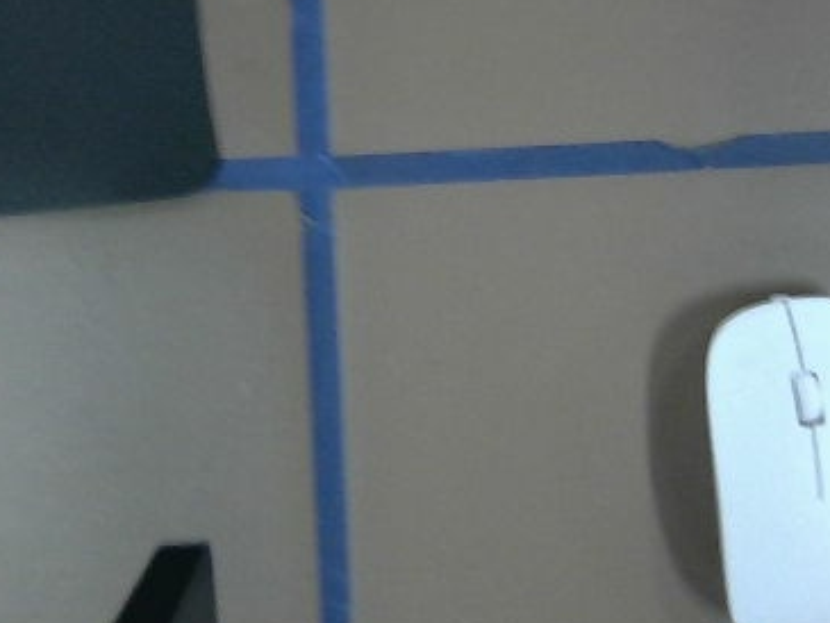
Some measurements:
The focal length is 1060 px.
fingers to the white mouse how far
No need to be exact. 17 centimeters
